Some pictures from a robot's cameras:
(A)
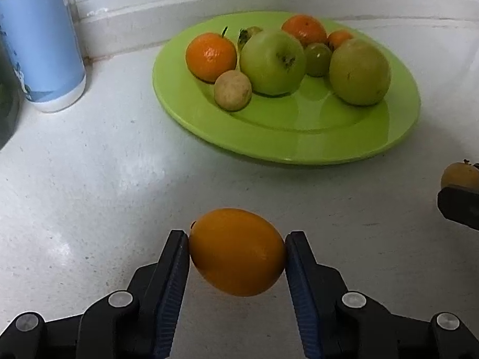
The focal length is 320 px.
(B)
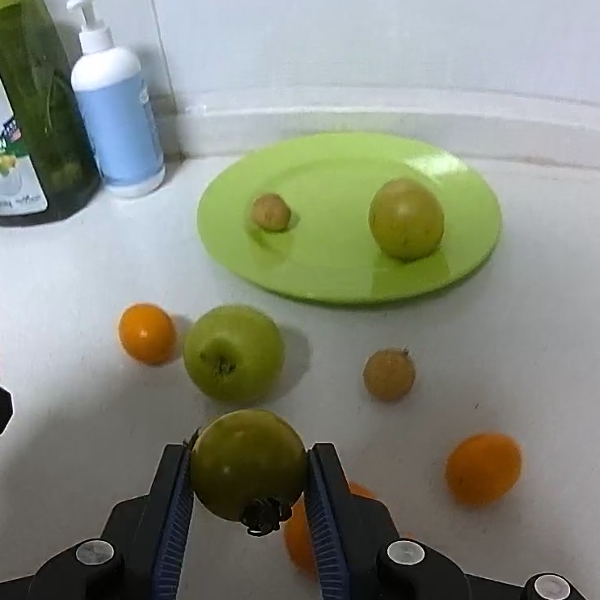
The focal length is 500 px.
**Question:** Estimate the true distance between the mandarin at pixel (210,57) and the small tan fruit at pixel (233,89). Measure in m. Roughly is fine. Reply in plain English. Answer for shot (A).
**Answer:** Measured point to point, the mandarin at pixel (210,57) and the small tan fruit at pixel (233,89) are 0.04 m apart.

